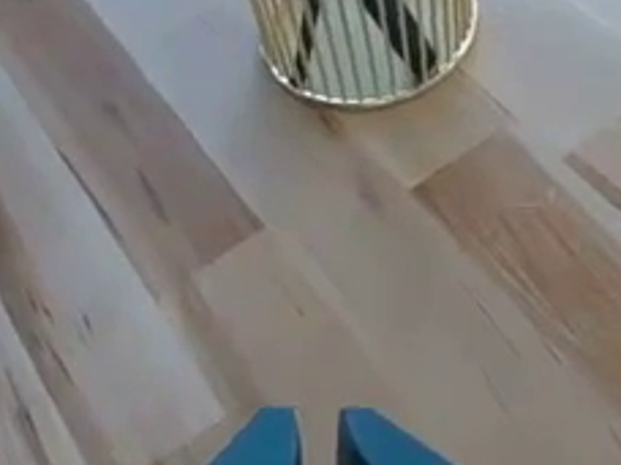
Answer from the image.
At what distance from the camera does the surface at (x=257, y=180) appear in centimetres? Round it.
30
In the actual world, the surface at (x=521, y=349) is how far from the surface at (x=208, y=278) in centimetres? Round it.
10
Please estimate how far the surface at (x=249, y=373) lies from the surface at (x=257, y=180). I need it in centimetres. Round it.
7
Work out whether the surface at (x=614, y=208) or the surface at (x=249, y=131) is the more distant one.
surface at (x=249, y=131)
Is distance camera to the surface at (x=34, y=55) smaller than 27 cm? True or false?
False
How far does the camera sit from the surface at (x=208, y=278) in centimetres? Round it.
28
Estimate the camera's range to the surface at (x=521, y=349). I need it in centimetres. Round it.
25
